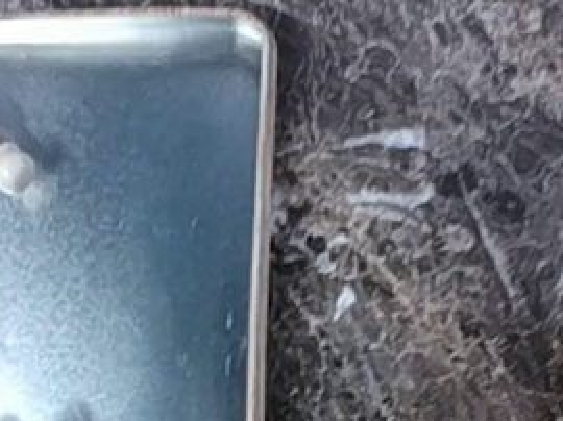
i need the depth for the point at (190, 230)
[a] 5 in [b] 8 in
[b] 8 in
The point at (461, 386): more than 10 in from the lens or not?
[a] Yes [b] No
[b] No
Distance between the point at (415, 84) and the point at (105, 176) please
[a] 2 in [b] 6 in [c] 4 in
[c] 4 in
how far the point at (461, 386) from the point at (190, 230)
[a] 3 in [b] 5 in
[a] 3 in
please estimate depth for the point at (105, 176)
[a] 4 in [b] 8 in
[b] 8 in
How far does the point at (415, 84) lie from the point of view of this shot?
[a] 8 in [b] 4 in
[a] 8 in
